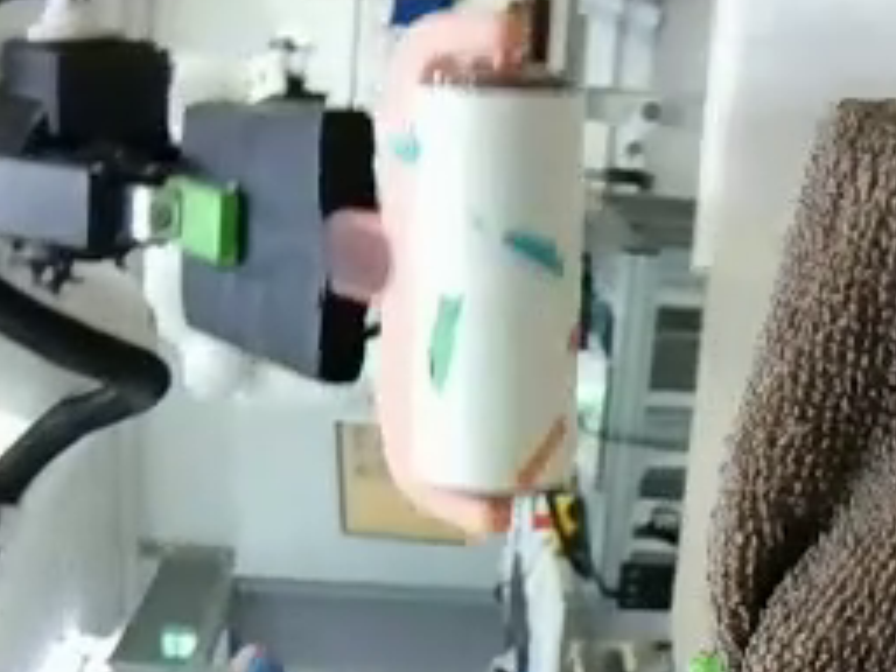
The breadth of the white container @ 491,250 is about 41 mm.
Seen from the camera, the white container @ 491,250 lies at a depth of 294 mm.
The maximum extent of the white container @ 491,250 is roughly 97 mm.
